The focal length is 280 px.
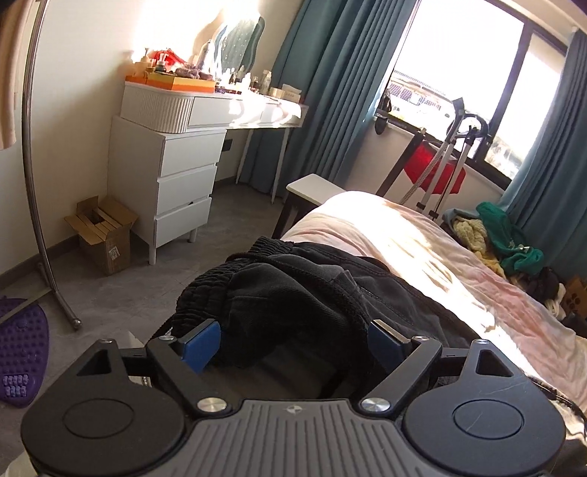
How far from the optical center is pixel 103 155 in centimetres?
105.3

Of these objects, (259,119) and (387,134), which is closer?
(259,119)

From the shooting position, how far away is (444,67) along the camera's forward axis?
1.55m

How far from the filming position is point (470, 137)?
3.468 feet

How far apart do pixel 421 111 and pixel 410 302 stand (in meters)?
1.89

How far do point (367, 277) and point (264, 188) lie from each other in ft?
6.09

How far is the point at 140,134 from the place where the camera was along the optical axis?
947mm

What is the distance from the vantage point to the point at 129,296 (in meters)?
1.00

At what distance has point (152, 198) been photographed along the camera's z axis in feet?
3.40

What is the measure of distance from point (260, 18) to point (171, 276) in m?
1.58

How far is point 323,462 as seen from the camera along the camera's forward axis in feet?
0.14

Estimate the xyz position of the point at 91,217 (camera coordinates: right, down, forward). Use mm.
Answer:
(-978, -118, 1097)

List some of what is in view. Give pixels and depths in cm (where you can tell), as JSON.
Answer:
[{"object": "black garment", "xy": [292, 288]}, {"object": "bed sheet", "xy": [423, 239], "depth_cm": 70.6}]

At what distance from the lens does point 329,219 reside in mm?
659

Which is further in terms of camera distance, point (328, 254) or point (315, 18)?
point (315, 18)

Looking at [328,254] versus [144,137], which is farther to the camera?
[144,137]

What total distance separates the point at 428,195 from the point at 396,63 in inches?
44.21

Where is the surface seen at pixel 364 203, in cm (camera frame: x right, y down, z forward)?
(20.5, -10.1, 78.2)
